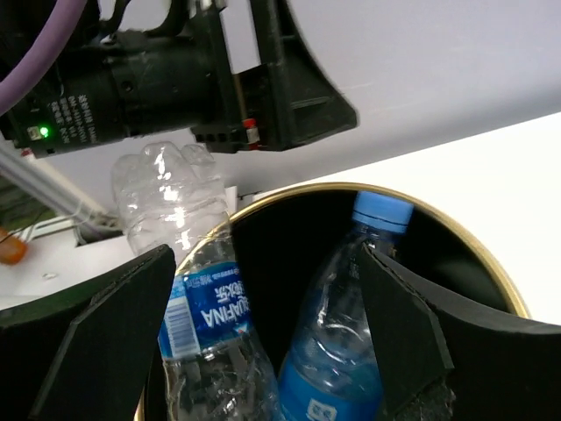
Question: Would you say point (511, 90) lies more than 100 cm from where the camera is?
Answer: No.

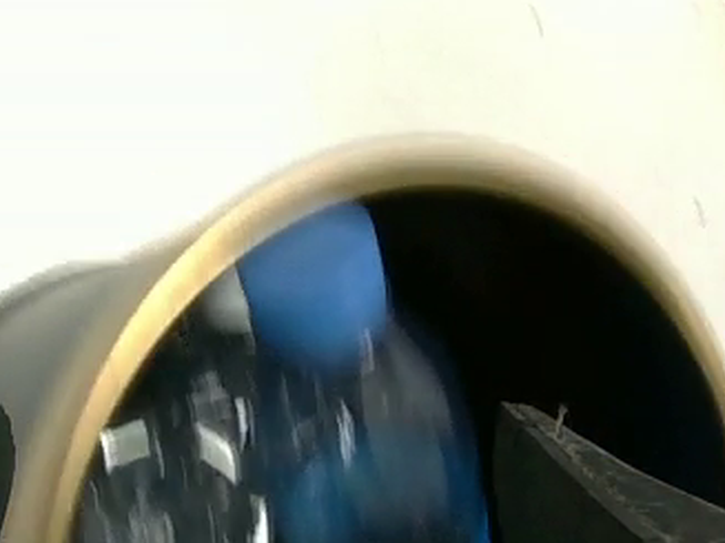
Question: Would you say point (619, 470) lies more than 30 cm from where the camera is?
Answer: No.

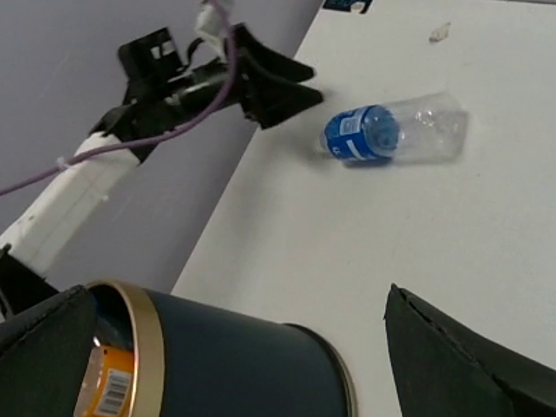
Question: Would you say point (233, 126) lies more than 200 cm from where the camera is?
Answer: No.

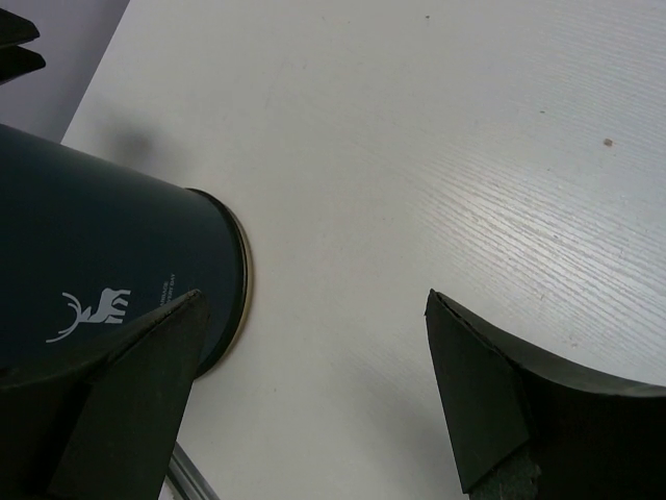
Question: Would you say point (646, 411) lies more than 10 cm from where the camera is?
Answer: No.

